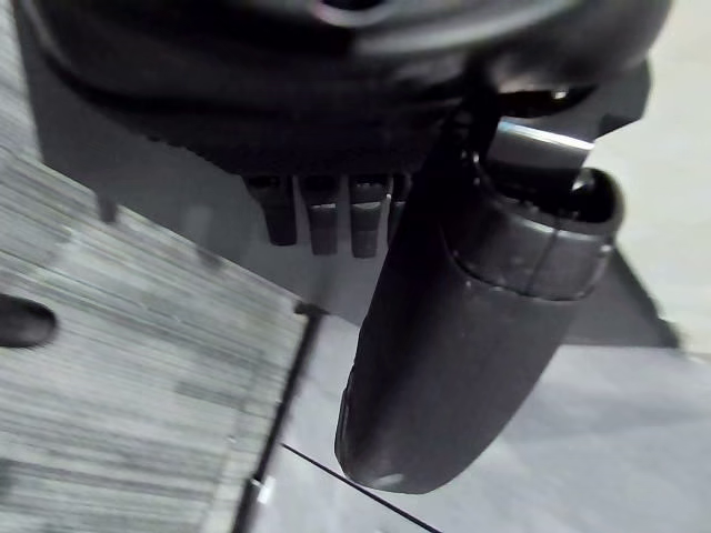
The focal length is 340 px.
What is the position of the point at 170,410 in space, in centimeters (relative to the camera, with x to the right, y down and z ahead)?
(-40.2, 26.0, 67.8)

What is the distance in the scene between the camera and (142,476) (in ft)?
2.12

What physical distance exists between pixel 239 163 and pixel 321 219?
0.235ft

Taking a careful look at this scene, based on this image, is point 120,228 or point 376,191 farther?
point 120,228

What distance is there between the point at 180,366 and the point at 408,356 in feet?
2.51

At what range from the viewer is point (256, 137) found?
0.199 ft

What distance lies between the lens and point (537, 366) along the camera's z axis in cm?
5.6

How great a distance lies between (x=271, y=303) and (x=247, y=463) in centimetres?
36.9

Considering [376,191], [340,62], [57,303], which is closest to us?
[340,62]

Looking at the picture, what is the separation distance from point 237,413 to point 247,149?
0.82 meters

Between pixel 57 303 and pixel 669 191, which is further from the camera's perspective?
pixel 57 303

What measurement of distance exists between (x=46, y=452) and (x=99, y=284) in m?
0.29

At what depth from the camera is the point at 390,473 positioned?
7.4 cm

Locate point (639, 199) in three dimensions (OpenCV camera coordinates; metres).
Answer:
(0.137, -0.041, 0.172)

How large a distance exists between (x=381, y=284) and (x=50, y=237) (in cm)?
71.7

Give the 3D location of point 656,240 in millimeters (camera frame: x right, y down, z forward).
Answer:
(166, -23, 196)

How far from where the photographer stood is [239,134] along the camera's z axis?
2.37 inches

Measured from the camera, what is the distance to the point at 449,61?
0.145 feet

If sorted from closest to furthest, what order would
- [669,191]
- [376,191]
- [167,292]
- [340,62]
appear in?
[340,62] → [376,191] → [669,191] → [167,292]

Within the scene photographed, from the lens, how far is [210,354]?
28.73 inches

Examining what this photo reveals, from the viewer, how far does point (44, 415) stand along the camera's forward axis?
0.55 metres

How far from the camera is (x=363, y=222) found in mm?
150

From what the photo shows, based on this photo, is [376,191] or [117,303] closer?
[376,191]
